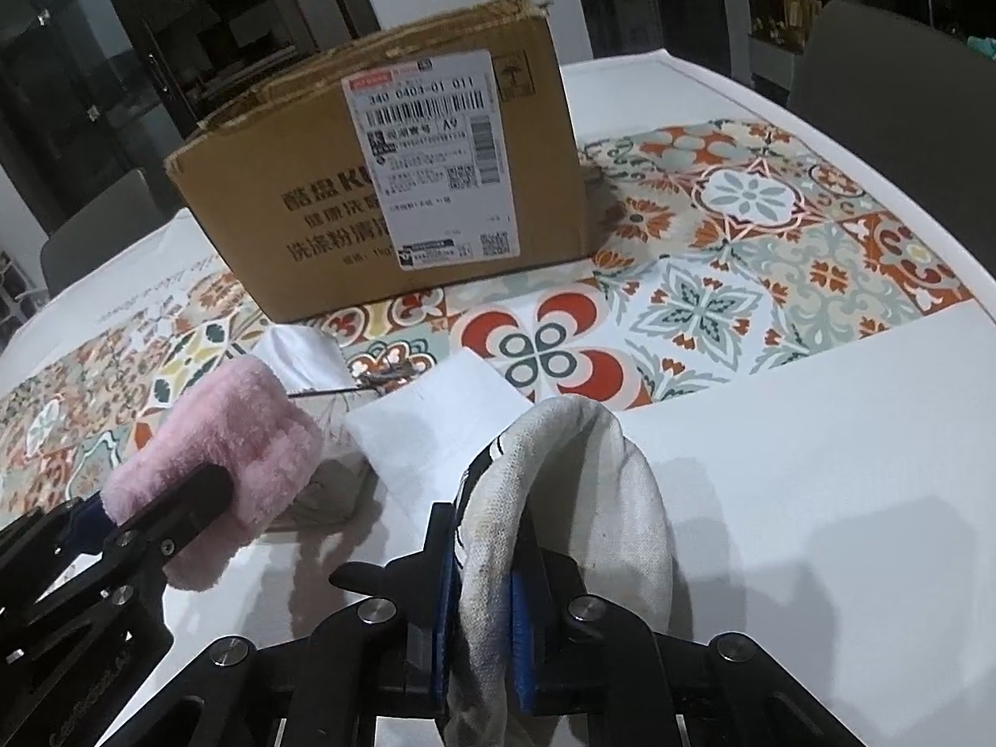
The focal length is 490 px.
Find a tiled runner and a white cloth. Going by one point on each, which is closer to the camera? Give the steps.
Tiled runner: at (740, 257), depth: about 25.2 cm
White cloth: at (423, 433), depth: about 22.9 cm
Depths: 22.9 < 25.2
Closer to the camera: white cloth
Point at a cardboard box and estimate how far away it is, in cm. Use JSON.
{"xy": [278, 176], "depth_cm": 23.6}
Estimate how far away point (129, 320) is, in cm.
46.0
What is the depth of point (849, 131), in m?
0.329
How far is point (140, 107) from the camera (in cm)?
225.3
